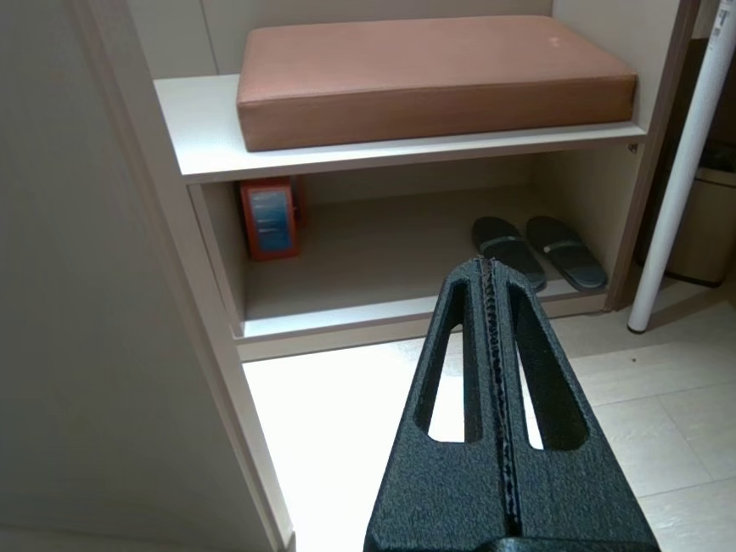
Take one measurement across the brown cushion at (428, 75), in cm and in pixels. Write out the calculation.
Real size ≈ 68.9 cm
Endpoints: (237, 91), (620, 60)
Apparent size = sqrt((620 - 237)^2 + (91 - 60)^2) = 384 px
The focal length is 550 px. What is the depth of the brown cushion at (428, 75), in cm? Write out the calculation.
Depth = focal length * real size / apparent size = 550 * 68.9 / 384 = 98.7 cm
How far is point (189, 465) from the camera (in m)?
0.69
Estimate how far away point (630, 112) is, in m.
1.02
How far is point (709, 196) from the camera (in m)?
1.23
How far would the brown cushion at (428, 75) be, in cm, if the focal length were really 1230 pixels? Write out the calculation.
Depth = focal length * real size / apparent size = 1230 * 68.9 / 384 = 220.7 cm
